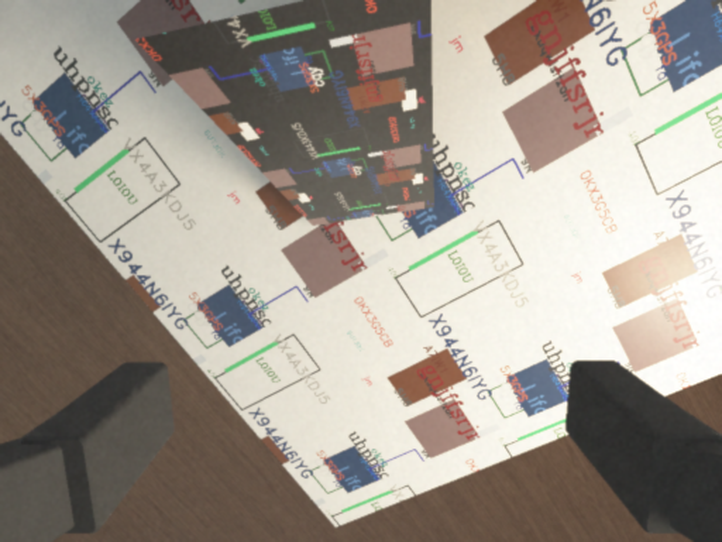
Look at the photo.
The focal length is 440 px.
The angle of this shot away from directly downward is 22 degrees.
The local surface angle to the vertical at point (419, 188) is 32 degrees.
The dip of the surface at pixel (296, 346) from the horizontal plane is 0 degrees.
